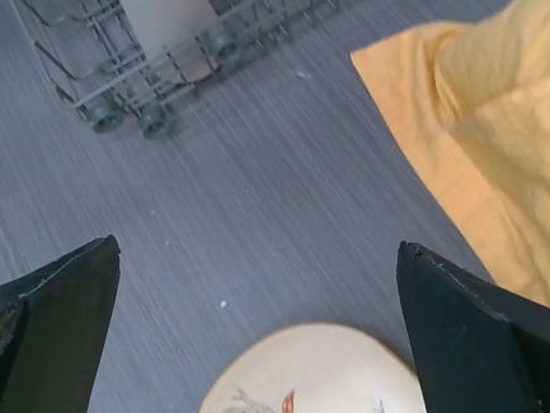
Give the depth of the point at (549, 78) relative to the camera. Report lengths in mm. 316
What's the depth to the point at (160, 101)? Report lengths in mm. 514
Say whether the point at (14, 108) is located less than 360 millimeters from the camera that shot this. no
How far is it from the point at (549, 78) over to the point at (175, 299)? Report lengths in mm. 344
